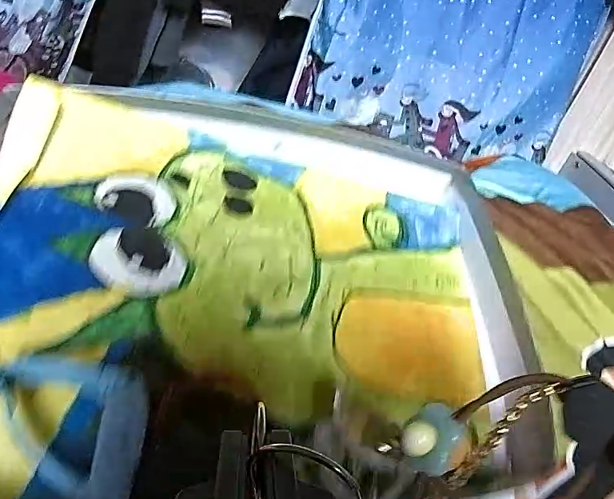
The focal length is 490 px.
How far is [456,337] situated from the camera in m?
0.320

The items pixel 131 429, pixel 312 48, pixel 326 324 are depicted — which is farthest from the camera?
pixel 312 48

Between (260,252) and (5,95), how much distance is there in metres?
0.191

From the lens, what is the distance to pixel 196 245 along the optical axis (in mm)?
283

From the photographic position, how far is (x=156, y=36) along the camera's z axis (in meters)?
0.946

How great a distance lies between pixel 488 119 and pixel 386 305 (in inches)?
34.36

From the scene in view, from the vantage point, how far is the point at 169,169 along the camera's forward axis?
1.016 feet

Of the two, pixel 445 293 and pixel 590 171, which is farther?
pixel 590 171

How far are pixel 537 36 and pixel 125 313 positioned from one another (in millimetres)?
1071

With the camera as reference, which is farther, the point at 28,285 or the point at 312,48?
the point at 312,48

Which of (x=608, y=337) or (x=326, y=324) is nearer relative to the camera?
(x=326, y=324)

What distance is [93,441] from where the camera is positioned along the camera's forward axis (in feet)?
0.620

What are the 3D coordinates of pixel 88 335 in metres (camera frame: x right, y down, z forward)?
(-0.108, 0.041, 0.224)

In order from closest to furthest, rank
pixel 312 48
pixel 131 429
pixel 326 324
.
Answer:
pixel 131 429 → pixel 326 324 → pixel 312 48

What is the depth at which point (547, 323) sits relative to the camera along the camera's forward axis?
39.2 cm

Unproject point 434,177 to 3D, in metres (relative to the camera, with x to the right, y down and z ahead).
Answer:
(0.104, -0.060, 0.389)

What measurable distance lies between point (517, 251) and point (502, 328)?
13.1cm

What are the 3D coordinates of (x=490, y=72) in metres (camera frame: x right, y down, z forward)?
(0.413, -0.402, 0.996)

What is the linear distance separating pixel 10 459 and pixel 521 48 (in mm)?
1142

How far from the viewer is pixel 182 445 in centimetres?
19.4

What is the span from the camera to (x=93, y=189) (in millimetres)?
279

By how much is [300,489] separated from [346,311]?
8.13 inches

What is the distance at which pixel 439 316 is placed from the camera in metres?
0.325
